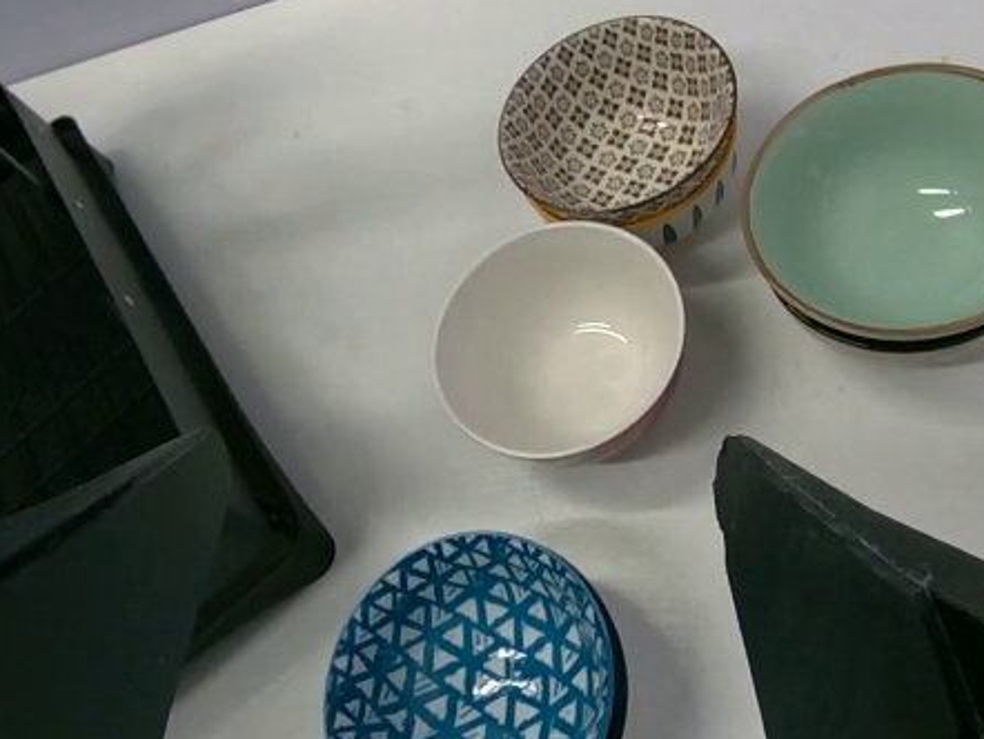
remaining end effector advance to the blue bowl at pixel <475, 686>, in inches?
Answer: 1.8 inches along the approach axis.
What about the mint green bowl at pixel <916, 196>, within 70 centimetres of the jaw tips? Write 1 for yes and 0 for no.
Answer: 1
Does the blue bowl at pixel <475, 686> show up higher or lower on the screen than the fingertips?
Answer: In the image, the blue bowl at pixel <475, 686> appears lower than the fingertips.
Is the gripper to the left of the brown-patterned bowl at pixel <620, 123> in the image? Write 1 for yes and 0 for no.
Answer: 1
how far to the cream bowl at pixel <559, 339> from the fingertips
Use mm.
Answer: Roughly 293 millimetres.
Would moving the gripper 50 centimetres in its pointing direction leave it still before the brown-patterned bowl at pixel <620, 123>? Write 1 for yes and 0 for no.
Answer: 0
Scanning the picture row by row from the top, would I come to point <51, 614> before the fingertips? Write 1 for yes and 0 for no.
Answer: 0.
